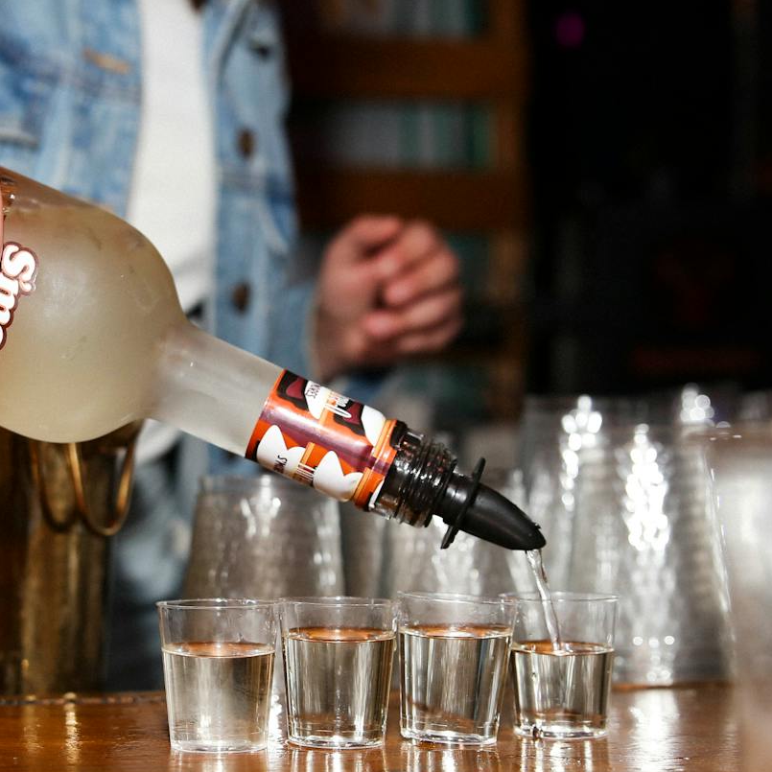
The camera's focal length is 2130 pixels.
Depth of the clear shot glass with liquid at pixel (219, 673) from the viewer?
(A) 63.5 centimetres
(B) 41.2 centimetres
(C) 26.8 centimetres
(A)
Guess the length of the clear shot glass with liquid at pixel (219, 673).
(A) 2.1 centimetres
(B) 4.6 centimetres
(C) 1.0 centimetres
(B)
